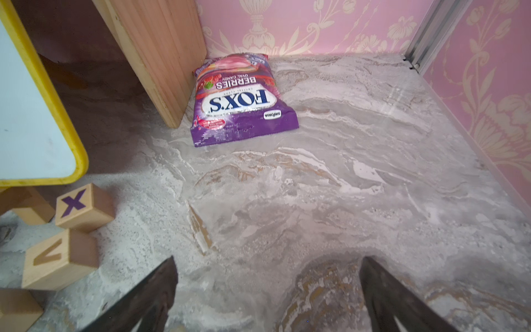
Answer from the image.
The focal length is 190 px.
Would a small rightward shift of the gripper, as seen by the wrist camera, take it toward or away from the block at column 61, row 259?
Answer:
Away from
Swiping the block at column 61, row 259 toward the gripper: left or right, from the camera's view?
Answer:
Right
